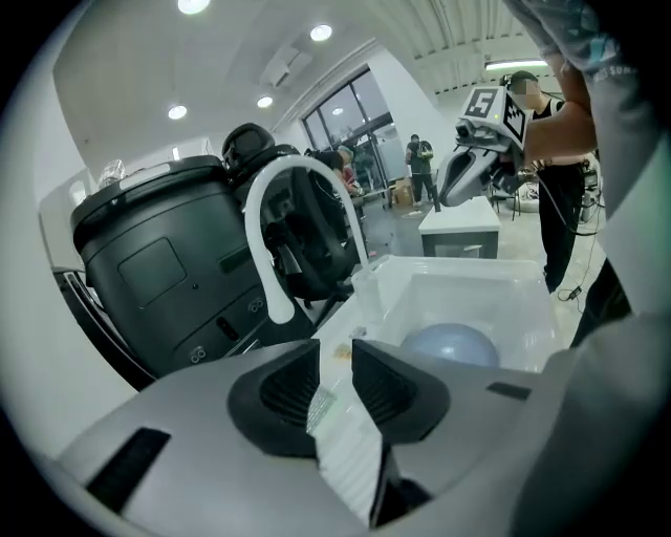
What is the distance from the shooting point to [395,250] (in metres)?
1.87

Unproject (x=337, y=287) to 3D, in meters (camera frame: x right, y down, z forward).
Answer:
(0.012, 0.119, 0.802)

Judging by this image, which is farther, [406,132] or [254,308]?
[406,132]

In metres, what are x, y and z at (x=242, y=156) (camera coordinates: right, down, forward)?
(-0.362, -0.425, 0.499)

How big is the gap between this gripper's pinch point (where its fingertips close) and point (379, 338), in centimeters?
25.6

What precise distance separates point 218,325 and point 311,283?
1.469 feet

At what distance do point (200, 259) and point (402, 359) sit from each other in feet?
1.60

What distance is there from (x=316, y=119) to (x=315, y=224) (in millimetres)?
6777

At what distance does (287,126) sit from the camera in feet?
16.85

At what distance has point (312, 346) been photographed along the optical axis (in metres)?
0.10

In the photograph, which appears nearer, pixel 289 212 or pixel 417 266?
pixel 417 266

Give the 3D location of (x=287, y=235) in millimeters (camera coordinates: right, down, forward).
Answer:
(-214, -134, 698)

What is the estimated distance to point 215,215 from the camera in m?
0.40

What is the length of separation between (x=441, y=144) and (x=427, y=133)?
1.492 ft

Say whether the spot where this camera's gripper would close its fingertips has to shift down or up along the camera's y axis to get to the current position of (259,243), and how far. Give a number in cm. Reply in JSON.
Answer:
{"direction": "up", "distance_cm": 7.4}

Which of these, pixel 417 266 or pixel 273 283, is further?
pixel 417 266

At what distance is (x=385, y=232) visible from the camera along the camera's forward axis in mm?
2563

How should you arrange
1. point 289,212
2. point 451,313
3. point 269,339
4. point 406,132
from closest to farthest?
point 451,313, point 269,339, point 289,212, point 406,132

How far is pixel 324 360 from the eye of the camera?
0.29 meters

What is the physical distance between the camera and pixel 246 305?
0.45 meters

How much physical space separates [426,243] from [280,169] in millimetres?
840

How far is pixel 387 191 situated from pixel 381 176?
844mm

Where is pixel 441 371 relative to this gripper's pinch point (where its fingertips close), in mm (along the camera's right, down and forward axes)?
(38, -7, -57)

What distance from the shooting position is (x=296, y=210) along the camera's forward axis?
2.064ft

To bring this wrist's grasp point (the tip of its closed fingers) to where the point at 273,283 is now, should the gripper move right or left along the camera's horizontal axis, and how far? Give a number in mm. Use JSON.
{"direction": "left", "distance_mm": 73}

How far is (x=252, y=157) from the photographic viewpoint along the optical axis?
0.49m

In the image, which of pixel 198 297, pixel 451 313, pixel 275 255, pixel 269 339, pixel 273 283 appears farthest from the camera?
pixel 275 255
